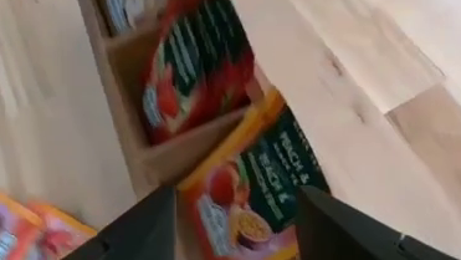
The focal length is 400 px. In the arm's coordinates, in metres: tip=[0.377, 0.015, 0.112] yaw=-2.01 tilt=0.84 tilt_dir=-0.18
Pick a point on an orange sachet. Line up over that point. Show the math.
Orange sachet: at (249, 203)
Going straight down, the gripper lands at: (276, 247)
Gap right in the image ≈ -0.012 m
Gap up in the image ≈ 0.021 m
Image right, in the arm's axes = (cos(yaw), sin(yaw)) = (cos(-2.01), sin(-2.01)) = (-0.425, -0.905)
Image up, in the arm's axes = (-sin(yaw), cos(yaw)) = (0.905, -0.425)
Move = gap right × image right + gap up × image up = -0.012 × (-0.425, -0.905) + 0.021 × (0.905, -0.425) = (0.024, 0.002) m
Target = tip + move = (0.377, 0.015) + (0.024, 0.002) = (0.401, 0.017) m
Length of the move = √(0.024² + 0.002²) = 0.024 m
Already lined up (within 0.02 m)? 0.024 ≥ 0.02, so no
